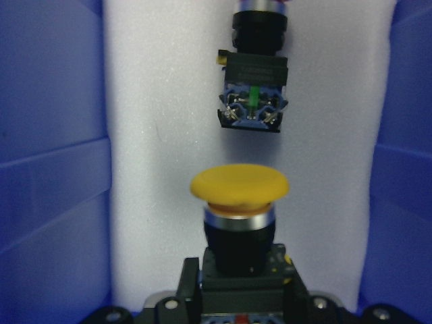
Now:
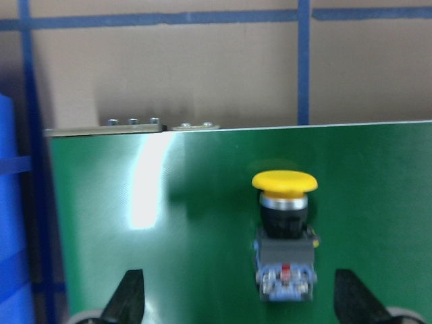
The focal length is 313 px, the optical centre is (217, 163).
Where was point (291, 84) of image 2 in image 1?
out of view
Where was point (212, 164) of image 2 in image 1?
out of view
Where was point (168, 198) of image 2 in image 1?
out of view
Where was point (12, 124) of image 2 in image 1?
out of view
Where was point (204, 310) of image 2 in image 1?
out of view
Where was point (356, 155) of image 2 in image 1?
out of view
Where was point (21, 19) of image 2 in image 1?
out of view
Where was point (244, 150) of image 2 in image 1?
out of view
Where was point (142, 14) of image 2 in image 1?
out of view
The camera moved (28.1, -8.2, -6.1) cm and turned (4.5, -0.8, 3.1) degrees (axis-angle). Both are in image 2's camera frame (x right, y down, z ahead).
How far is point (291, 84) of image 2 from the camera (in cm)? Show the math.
In image 1: out of view, so can't triangulate
Depth ~ 27.7 cm
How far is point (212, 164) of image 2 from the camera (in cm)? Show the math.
In image 1: out of view, so can't triangulate
Depth ~ 21.4 cm
